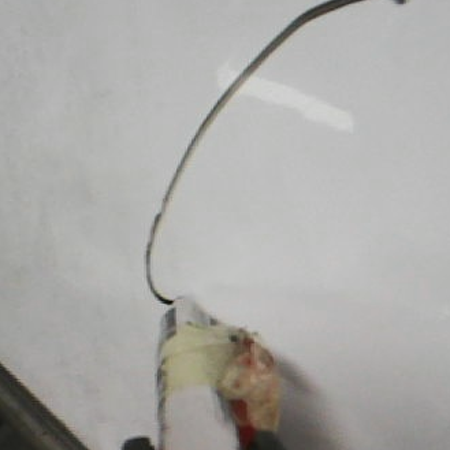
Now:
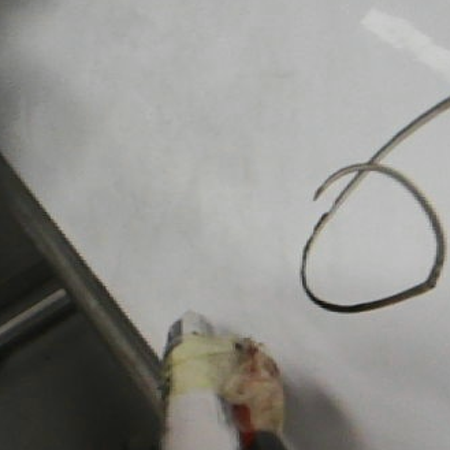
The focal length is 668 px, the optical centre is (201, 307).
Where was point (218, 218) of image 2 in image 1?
[70, 245]
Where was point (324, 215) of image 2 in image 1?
[157, 216]
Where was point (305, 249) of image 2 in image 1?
[147, 254]
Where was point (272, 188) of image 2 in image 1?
[111, 203]
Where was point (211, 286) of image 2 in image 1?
[75, 314]
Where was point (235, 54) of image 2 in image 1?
[60, 87]
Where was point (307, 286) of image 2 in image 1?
[156, 289]
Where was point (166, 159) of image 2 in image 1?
[16, 201]
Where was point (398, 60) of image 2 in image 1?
[192, 58]
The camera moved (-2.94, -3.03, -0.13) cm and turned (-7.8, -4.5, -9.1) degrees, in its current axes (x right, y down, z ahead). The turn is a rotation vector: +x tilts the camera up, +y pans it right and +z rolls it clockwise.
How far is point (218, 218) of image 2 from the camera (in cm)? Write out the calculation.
In image 1: (70, 245)
Lens distortion: small
Without the rotation = (70, 245) rotated by (7.8, 4.5, 9.1) degrees = (140, 137)
Shift in y = 137 - 218 = -81 px
Pixels from centre = 137 - 307 = -170 px
Depth = (focal length × move down - pixels from centre × move ahead) / shift = (668 × (-3.03) - (-170) × (-0.13)) / (-81) = (-2024.04 - 22.1) / (-81) = -2046.14 / (-81) = 25.3 cm
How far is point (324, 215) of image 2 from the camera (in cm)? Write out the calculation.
In image 1: (157, 216)
Lens distortion: small
Without the rotation = (157, 216) rotated by (7.8, 4.5, 9.1) degrees = (232, 120)
Shift in y = 120 - 215 = -95 px
Pixels from centre = 120 - 307 = -187 px
Depth = (focal length × move down - pixels from centre × move ahead) / shift = (668 × (-3.03) - (-187) × (-0.13)) / (-95) = (-2024.04 - 24.31) / (-95) = -2048.35 / (-95) = 21.6 cm
